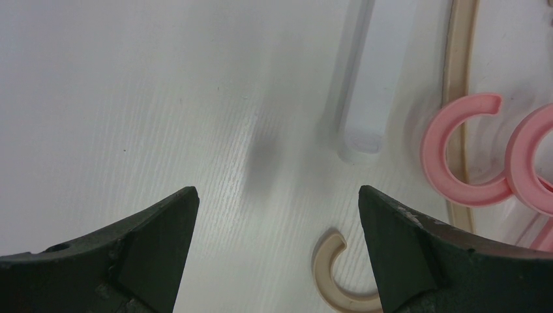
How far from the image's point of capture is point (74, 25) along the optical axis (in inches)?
8.75

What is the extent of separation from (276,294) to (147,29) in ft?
0.781

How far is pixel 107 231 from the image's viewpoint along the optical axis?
0.087 metres

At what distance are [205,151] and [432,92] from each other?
7.10 inches

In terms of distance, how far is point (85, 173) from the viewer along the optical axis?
23.3 cm

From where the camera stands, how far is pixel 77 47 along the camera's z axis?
8.81 inches

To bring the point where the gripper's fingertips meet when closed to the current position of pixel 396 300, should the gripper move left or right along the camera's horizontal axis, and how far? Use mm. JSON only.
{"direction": "right", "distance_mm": 45}

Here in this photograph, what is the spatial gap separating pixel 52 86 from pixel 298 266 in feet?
0.819

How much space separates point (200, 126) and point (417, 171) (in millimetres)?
173

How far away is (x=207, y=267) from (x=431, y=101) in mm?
222

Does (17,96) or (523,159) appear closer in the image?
(523,159)

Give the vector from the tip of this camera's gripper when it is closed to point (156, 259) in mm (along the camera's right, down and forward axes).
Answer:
(-41, 17, -52)

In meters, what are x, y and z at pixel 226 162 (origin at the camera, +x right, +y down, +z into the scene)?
(-0.043, 0.004, 0.225)

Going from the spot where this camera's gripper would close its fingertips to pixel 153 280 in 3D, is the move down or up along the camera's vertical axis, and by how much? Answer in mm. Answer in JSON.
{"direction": "down", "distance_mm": 23}

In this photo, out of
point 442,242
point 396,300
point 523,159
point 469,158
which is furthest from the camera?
point 469,158

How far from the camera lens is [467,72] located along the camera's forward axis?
8.00 inches

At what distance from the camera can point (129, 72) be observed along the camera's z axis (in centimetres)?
22.3

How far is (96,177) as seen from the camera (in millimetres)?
233

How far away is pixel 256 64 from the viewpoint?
0.216 metres

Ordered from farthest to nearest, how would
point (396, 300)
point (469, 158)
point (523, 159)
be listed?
point (469, 158)
point (523, 159)
point (396, 300)

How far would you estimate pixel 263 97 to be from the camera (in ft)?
0.717

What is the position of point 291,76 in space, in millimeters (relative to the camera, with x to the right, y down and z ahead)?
(8, -62, 216)

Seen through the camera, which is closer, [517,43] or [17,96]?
[517,43]

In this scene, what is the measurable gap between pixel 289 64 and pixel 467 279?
18.4cm

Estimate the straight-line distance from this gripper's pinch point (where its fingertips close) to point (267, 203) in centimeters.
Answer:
8.0

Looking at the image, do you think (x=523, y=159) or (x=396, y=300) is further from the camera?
(x=523, y=159)

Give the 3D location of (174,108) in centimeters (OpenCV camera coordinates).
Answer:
(-8.5, -3.9, 22.3)
